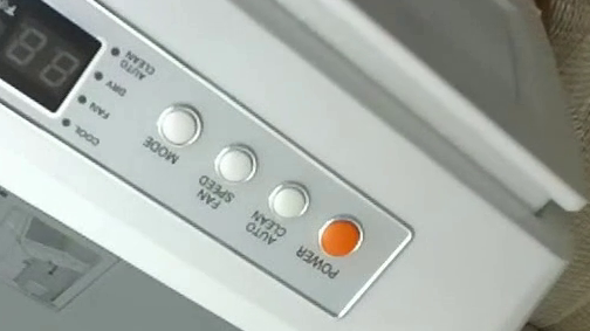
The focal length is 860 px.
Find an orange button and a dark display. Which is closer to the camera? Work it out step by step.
Orange button: pixel (338, 233), depth ≈ 33.8 cm
Dark display: pixel (21, 40), depth ≈ 28.9 cm
Compare the depths: 28.9 < 33.8
Closer: dark display
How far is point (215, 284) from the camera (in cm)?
34.2
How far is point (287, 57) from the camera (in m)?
0.303
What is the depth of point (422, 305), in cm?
36.0
